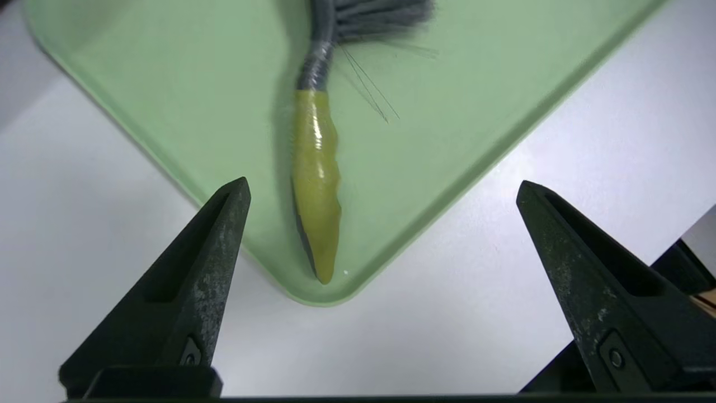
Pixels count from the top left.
Quick one: the surface at (x=395, y=187) nearer the lens than the surface at (x=106, y=339)? True or false?
=> False
Next: the surface at (x=90, y=114) or the surface at (x=614, y=277), which is closer to the camera?
=> surface at (x=614, y=277)
Find the depth of the surface at (x=507, y=349). (in meters)
=> 0.257
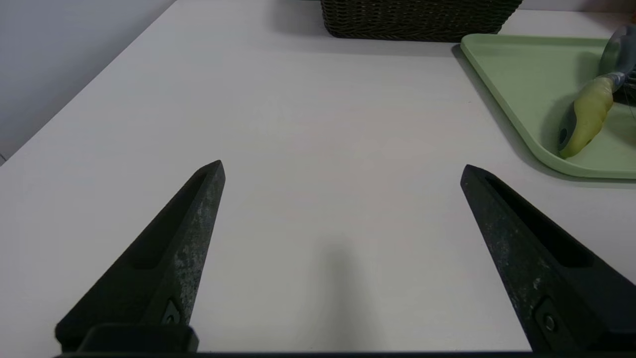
Quick one: the surface at (x=608, y=75) nearer the lens than the surface at (x=589, y=281)? True or false?
=> False
Next: the surface at (x=424, y=237) or the surface at (x=150, y=306), which is closer to the camera?
=> surface at (x=150, y=306)
Find the depth of the surface at (x=22, y=192). (in meters)
=> 0.226
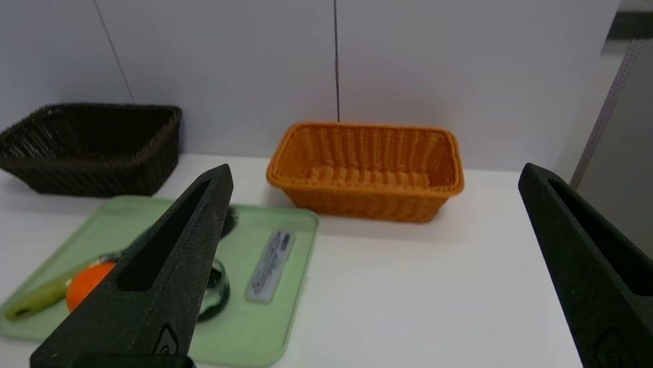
Quick one: the surface at (x=82, y=223) nearer the lens than the surface at (x=55, y=277)? True or false?
=> False
Next: the surface at (x=262, y=367) or the surface at (x=304, y=123), which is closer to the camera?
=> surface at (x=262, y=367)
Find the depth of the surface at (x=10, y=268). (in meters)
=> 0.550
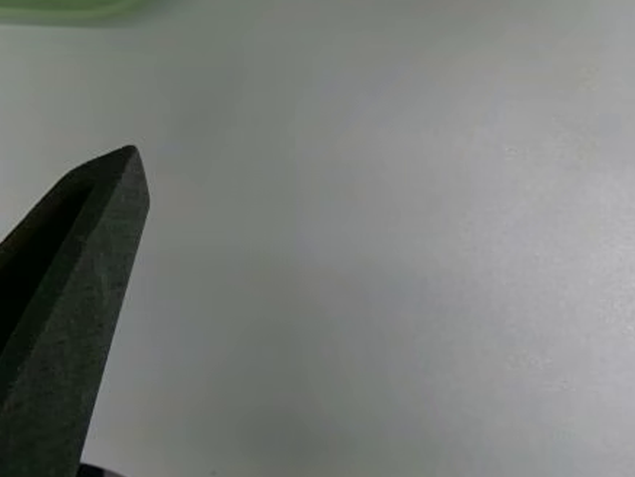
Find the depth of the surface at (x=45, y=48). (in meters)
=> 0.281
